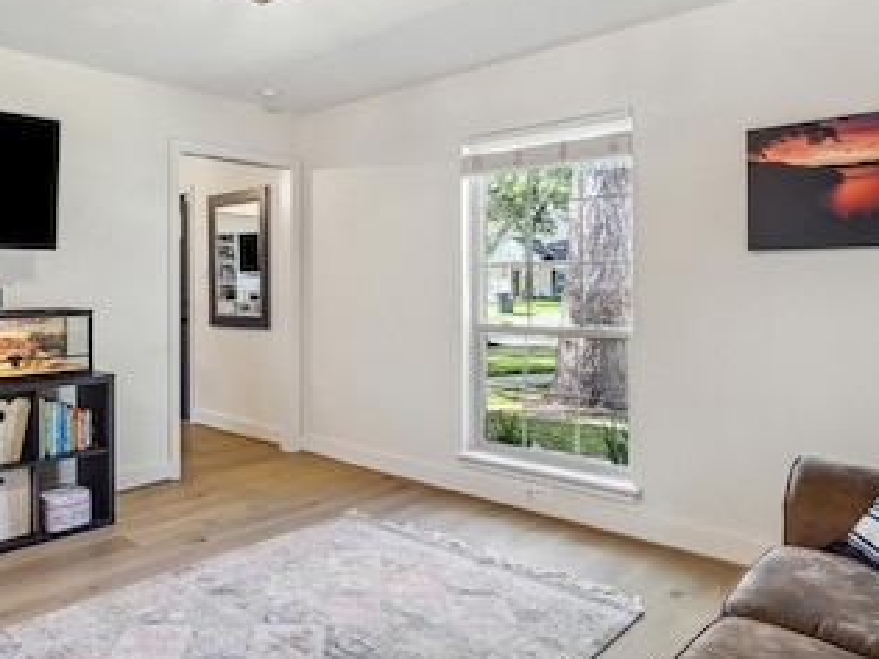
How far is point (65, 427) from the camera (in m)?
3.52
